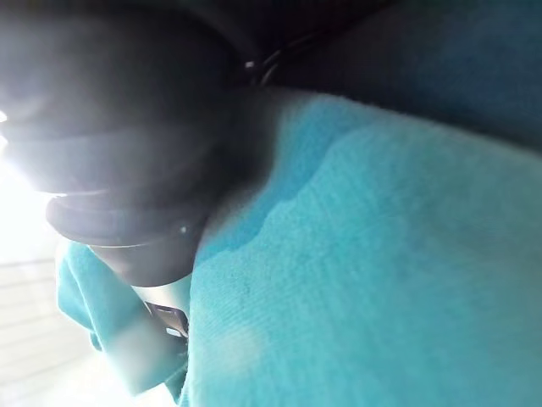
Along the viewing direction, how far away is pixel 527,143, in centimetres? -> 3.8
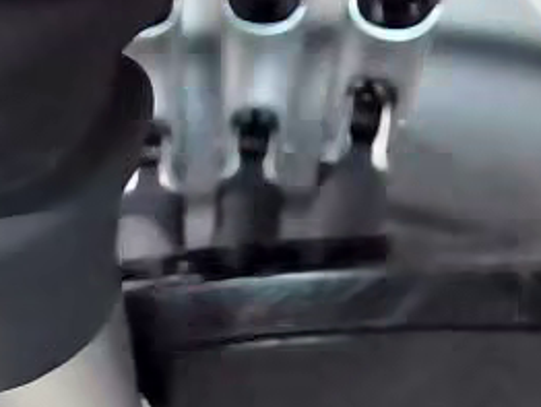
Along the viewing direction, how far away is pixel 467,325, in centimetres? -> 13.0
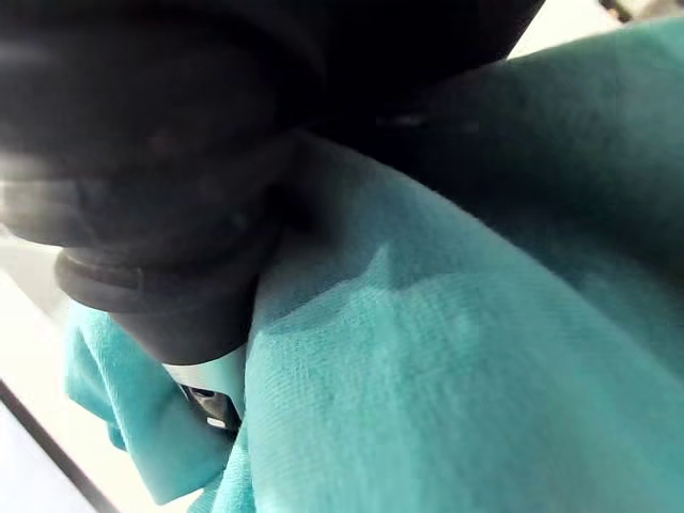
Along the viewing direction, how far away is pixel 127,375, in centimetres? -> 9.0
